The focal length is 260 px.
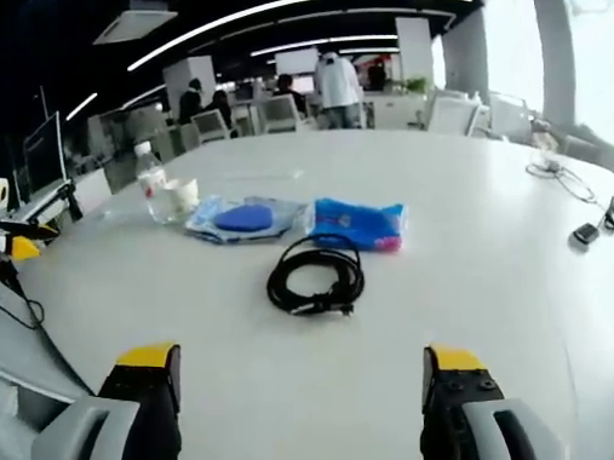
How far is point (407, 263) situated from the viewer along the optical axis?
1.007 feet

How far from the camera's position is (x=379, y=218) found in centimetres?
36.0

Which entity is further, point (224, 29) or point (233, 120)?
point (224, 29)

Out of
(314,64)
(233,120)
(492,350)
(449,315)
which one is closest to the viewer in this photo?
(492,350)

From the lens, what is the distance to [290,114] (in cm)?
258.9

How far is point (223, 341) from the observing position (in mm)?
235

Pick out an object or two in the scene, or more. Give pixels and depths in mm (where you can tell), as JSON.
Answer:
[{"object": "large round white table", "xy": [574, 340]}, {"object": "blue pouch", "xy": [241, 218], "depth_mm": 432}, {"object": "rubbery matt black cable", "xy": [315, 280]}]

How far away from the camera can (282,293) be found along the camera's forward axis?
27.8cm

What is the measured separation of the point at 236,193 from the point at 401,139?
629mm

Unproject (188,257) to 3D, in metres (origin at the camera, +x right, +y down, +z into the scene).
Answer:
(-0.187, 0.042, 0.372)

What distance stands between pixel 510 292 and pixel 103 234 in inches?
31.97

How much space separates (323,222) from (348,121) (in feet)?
8.848

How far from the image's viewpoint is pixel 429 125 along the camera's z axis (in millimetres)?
1311

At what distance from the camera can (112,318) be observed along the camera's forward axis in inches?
10.37

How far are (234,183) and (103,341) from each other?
1.615ft

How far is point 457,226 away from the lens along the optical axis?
1.183ft

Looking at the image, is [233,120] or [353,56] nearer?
[233,120]

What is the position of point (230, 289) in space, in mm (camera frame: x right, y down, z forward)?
(-94, 74, 302)
